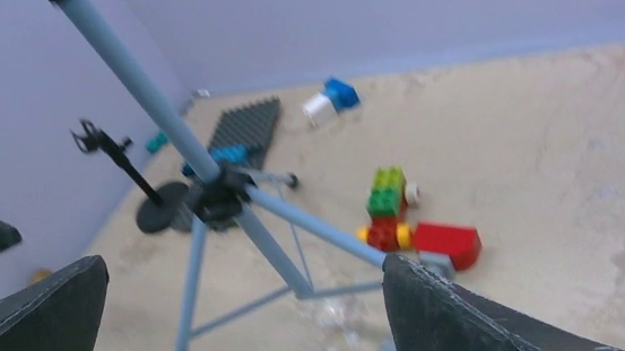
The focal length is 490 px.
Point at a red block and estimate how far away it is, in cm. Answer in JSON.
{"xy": [446, 239], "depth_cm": 51.6}
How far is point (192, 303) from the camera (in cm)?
46.9
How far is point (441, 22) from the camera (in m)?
0.73
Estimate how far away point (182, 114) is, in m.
1.15
